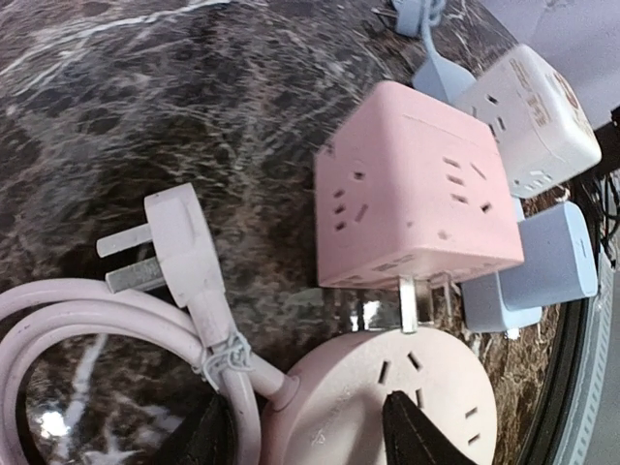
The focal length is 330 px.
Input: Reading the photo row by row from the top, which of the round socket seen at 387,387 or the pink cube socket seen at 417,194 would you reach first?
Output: the pink cube socket
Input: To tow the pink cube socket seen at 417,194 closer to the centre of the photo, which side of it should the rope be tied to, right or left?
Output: left
